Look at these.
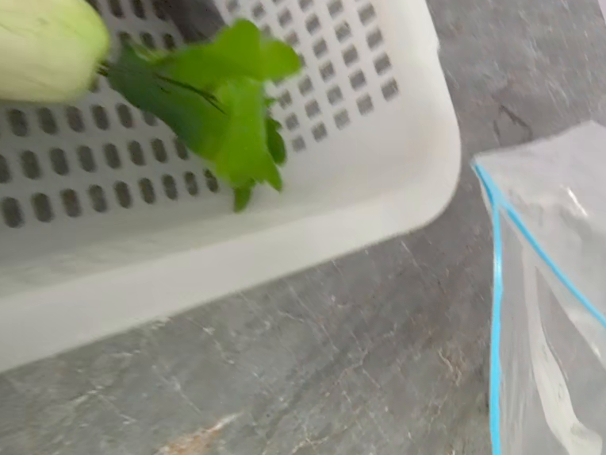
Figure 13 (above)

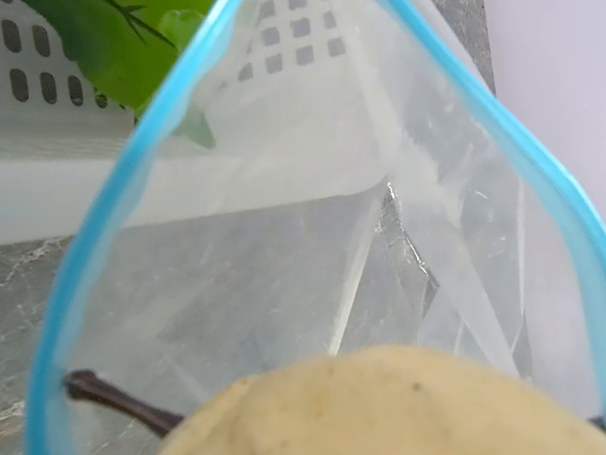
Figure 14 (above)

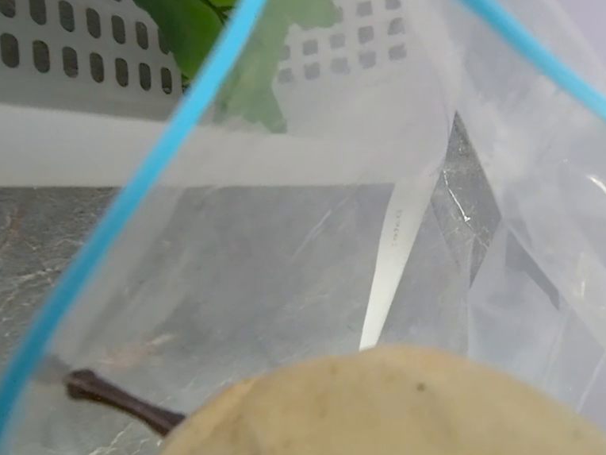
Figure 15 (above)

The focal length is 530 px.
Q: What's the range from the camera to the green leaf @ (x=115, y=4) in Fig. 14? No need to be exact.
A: 174 mm.
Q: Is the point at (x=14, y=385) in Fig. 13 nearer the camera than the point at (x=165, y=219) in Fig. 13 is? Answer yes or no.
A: Yes.
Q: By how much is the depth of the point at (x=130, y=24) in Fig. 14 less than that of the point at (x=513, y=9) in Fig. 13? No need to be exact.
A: 263 mm.
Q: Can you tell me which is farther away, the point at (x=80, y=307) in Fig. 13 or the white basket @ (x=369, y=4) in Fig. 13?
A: The white basket @ (x=369, y=4) in Fig. 13.
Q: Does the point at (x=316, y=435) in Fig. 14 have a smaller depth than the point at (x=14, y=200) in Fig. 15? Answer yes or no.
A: Yes.
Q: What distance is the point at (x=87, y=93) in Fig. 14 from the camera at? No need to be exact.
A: 230 mm.
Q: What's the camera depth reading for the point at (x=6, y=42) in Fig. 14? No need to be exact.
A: 211 mm.
